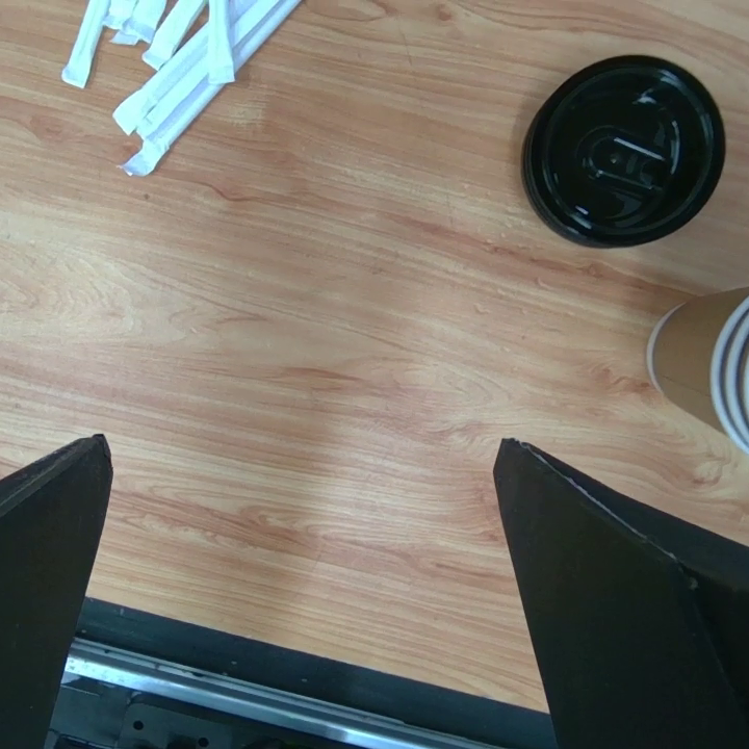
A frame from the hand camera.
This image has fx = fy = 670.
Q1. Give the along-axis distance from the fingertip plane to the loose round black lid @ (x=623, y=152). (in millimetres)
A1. about 217 mm

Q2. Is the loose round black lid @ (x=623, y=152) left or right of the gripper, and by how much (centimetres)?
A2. 16.1 cm to the right

